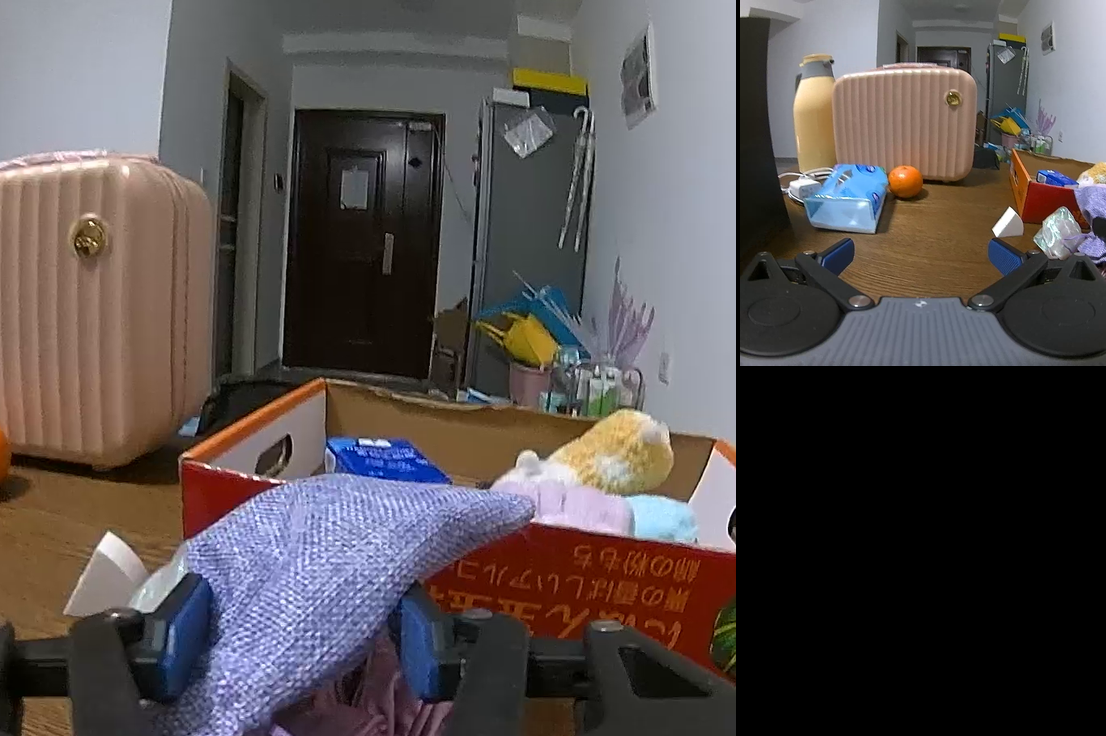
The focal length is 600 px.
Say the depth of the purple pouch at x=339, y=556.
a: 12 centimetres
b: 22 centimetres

a

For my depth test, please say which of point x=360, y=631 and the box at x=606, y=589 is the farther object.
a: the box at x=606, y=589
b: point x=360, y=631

a

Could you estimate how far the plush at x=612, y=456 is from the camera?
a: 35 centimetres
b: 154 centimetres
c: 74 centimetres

a

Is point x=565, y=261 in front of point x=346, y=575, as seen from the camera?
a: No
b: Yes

a

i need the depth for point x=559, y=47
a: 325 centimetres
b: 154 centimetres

a

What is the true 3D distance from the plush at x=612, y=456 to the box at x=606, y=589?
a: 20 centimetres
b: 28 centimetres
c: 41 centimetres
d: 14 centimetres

d

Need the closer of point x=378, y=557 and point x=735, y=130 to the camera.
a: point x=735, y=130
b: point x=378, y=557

b

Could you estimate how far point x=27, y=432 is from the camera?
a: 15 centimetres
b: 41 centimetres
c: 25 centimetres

b

